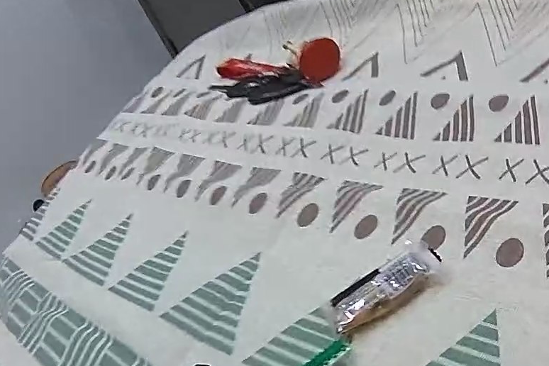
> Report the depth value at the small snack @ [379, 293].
262 mm
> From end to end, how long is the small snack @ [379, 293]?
62 mm
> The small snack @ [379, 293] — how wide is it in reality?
22 mm
